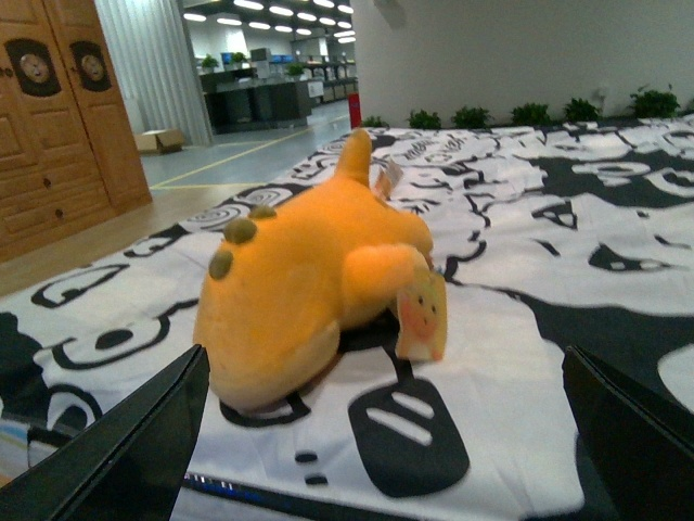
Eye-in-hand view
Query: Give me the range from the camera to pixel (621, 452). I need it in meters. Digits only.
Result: 0.082
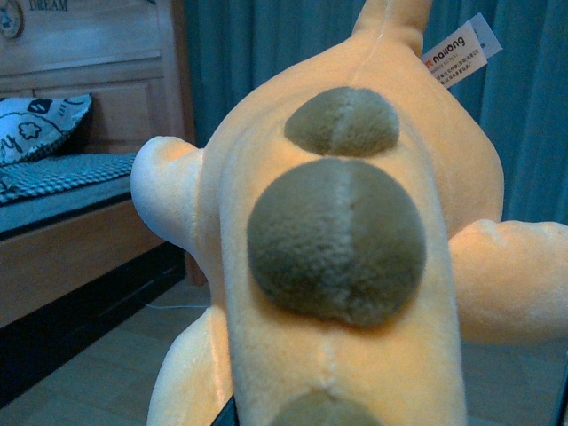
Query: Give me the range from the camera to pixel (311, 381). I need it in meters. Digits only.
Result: 0.065
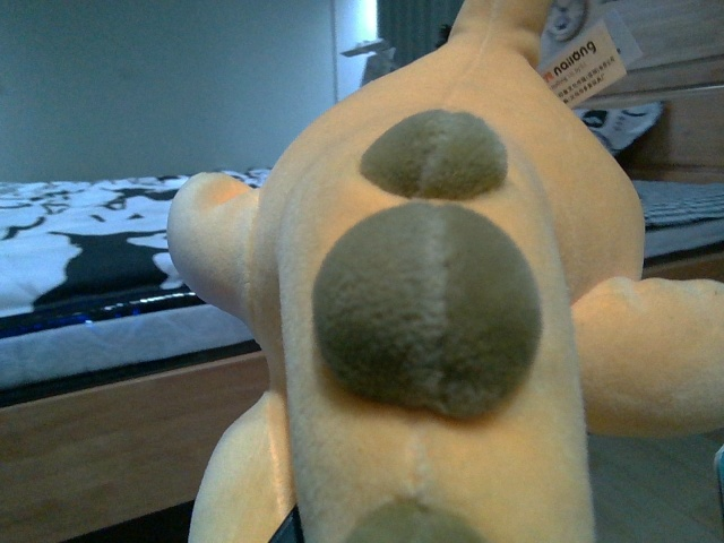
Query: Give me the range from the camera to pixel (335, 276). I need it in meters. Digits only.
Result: 0.074
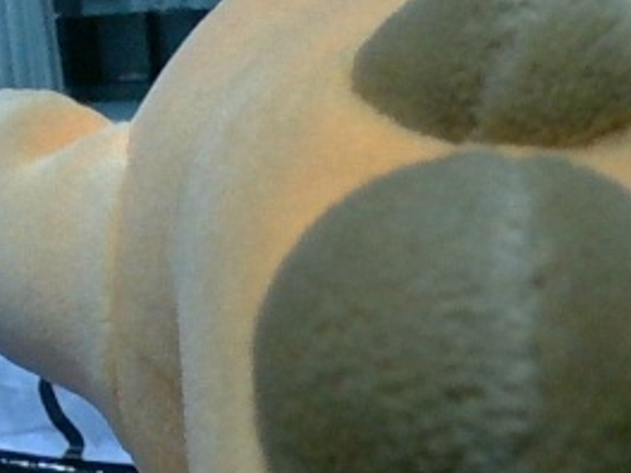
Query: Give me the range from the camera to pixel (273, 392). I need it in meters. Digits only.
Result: 0.095
